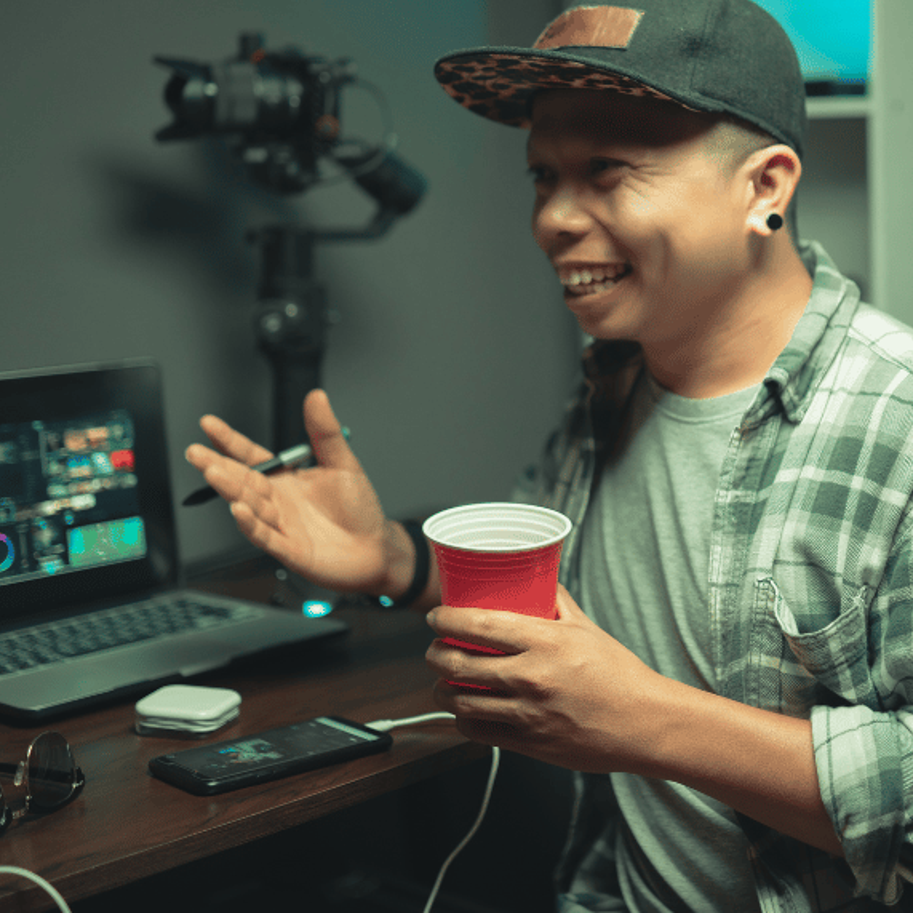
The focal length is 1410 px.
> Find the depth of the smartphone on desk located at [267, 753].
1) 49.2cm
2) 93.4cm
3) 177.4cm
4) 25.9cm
2
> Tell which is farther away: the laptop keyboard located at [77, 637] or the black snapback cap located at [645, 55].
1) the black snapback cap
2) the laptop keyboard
2
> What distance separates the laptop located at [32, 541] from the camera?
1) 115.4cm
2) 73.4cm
1
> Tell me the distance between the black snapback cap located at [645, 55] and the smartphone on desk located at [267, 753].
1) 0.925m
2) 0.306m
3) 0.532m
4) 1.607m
3
